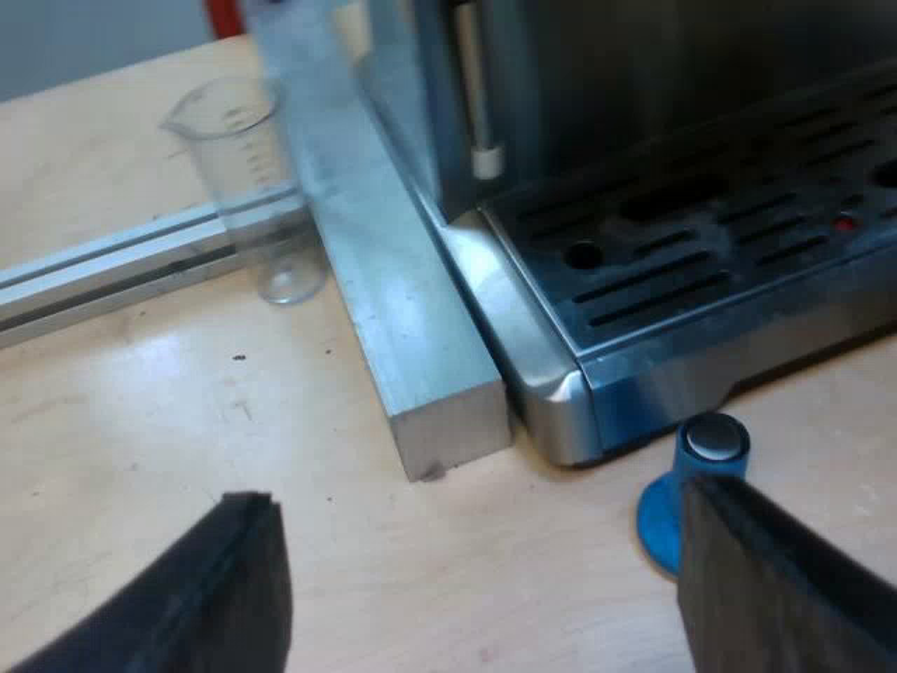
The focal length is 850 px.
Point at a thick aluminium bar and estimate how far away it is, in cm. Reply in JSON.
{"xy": [386, 267], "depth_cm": 41.3}
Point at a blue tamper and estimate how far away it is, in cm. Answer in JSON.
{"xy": [659, 522], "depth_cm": 34.6}
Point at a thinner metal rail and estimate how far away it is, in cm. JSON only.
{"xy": [126, 267], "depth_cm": 48.1}
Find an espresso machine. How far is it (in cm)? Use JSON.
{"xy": [673, 154], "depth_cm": 43.1}
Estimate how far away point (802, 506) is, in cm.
35.8
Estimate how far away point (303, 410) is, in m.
0.428
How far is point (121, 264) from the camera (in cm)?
47.9
